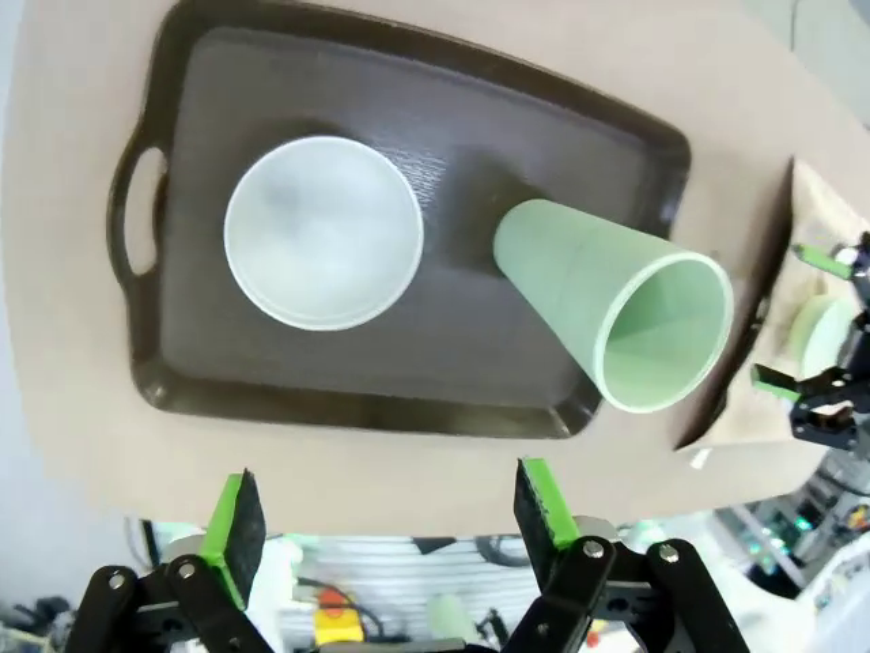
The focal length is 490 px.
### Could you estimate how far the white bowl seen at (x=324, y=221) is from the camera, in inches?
12.2 in

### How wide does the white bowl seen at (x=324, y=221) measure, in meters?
0.116 m

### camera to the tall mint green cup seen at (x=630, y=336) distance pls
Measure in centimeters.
29.2 cm

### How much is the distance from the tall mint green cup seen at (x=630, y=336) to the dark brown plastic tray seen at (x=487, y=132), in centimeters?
16.7 cm

